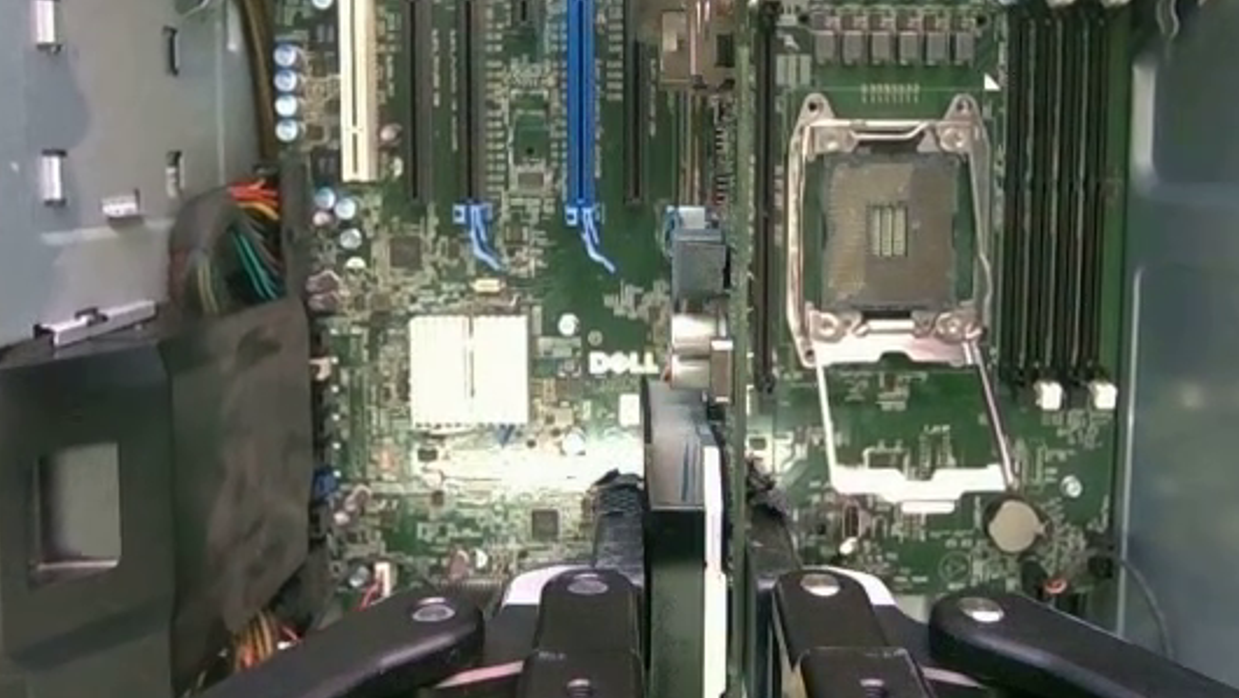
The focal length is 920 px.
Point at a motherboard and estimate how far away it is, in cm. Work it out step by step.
Location: (493, 131)
Opposite edges: (315, 235), (1121, 189)
Size in the image = √((1121 − 315)² + (235 − 189)²) = 807 px
Real size ≈ 30.4 cm
Depth = focal length × real size ÷ size in the image = 920 × 30.4 ÷ 807 = 34.7 cm
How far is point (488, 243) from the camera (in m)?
0.35
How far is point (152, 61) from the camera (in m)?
0.27
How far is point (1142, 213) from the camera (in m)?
0.34
